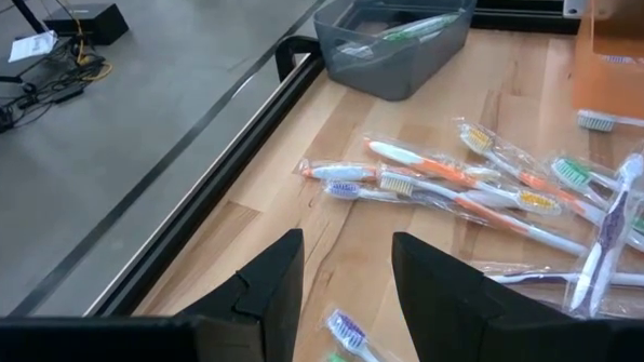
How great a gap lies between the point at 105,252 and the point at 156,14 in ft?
8.135

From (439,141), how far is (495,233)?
11.9 cm

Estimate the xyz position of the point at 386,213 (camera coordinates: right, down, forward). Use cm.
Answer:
(5.8, 2.9, 31.6)

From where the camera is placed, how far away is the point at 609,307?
0.236 meters

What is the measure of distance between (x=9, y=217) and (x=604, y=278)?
2.201 meters

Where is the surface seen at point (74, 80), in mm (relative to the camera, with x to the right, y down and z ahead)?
(-1737, -704, 2405)

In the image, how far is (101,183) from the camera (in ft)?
5.614

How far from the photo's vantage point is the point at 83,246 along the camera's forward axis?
1.455 m

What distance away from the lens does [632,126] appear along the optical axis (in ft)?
1.120

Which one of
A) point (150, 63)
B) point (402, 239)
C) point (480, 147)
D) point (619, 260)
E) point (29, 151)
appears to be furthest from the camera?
point (150, 63)

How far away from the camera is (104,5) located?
2.767 meters

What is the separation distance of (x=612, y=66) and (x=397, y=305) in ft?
0.937

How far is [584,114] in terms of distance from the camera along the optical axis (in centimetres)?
34.5

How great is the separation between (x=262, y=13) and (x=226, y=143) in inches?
59.52

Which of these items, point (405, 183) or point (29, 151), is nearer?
point (405, 183)

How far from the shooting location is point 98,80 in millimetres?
2411

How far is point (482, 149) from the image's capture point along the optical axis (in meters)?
0.337

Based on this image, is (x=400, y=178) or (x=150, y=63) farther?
(x=150, y=63)

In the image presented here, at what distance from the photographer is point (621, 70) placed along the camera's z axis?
312 millimetres

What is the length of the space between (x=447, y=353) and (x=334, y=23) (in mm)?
481

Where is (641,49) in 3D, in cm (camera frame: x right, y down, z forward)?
(37.7, -15.6, 41.7)

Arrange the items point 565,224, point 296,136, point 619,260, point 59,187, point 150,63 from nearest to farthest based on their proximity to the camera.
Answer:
1. point 619,260
2. point 565,224
3. point 296,136
4. point 59,187
5. point 150,63

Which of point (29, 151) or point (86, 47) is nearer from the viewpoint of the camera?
point (29, 151)
